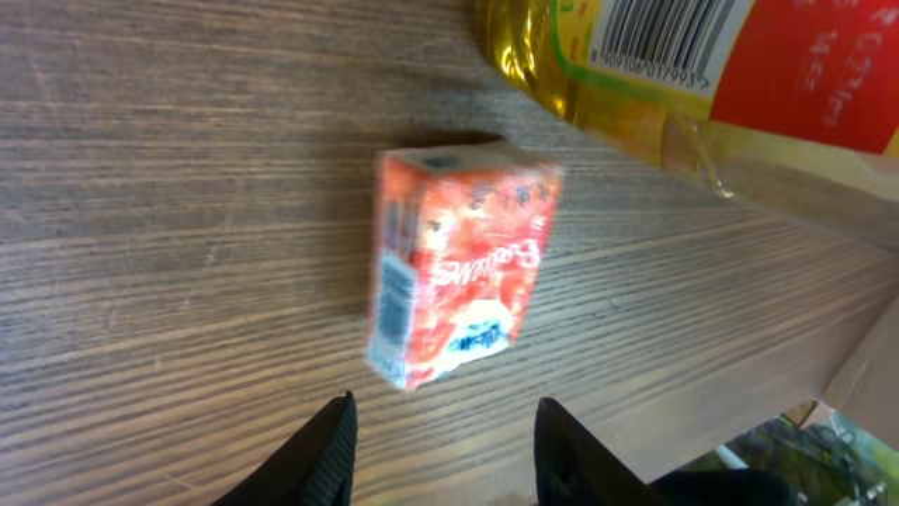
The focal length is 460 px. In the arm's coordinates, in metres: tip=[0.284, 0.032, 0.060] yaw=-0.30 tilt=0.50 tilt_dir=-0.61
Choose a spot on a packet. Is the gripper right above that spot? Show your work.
Packet: at (467, 197)
Going straight down, the gripper lands at: (376, 307)
Error right in the picture ≈ 0.023 m
Error up in the picture ≈ 0.031 m
Picture right, in the arm's axes = (cos(yaw), sin(yaw)) = (cos(-0.30), sin(-0.30)) = (0.955, -0.296)
Picture up, in the arm's axes = (-sin(yaw), cos(yaw)) = (0.296, 0.955)
Move = error right * picture right + error up * picture up = 0.023 * (0.955, -0.296) + 0.031 * (0.296, 0.955) = (0.031, 0.023) m
New position = tip + move = (0.284, 0.032) + (0.031, 0.023) = (0.315, 0.055) m
Length of the move = sqrt(0.031^2 + 0.023^2) = 0.039 m
Lined up (within 0.02 m)? 0.039 >= 0.02, so no
